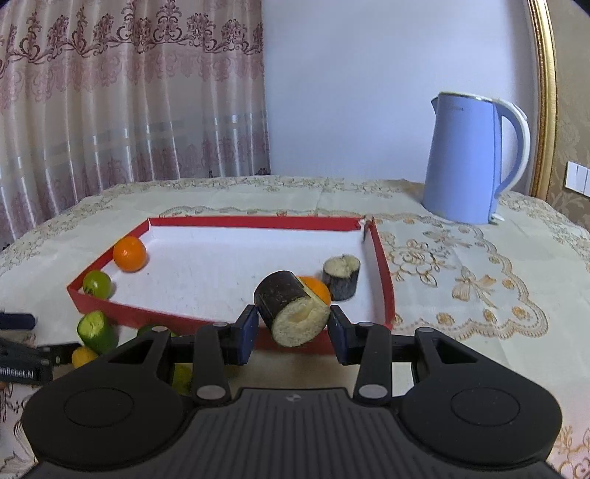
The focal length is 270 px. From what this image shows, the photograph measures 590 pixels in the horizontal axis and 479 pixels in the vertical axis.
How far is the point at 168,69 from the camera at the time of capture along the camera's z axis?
828mm

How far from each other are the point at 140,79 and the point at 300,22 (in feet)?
2.452

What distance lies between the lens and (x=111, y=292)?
0.263m

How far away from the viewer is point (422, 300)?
0.248 metres

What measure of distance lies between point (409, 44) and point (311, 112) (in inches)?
21.54

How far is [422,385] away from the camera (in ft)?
0.179

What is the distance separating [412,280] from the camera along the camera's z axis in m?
0.279

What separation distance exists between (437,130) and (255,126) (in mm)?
1080

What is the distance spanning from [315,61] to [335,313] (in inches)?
48.78

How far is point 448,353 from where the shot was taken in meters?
0.073

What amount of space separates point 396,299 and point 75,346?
11.86 inches

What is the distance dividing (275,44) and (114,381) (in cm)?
143.9

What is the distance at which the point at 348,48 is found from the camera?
3.013 ft

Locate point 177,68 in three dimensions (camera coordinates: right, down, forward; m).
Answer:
(-0.451, -0.694, 0.852)

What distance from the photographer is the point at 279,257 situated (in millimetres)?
325

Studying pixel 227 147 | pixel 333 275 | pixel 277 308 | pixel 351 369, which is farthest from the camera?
pixel 227 147

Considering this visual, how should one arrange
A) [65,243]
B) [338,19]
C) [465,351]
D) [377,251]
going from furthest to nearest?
1. [338,19]
2. [65,243]
3. [377,251]
4. [465,351]

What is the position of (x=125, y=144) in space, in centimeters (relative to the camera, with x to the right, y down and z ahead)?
(-60.6, -36.5, 81.8)

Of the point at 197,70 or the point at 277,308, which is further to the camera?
the point at 197,70

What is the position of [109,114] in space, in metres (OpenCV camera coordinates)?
(-0.660, -0.471, 0.747)

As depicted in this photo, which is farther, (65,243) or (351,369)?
(65,243)

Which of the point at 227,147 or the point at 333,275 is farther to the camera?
the point at 227,147

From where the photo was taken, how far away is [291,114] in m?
1.213
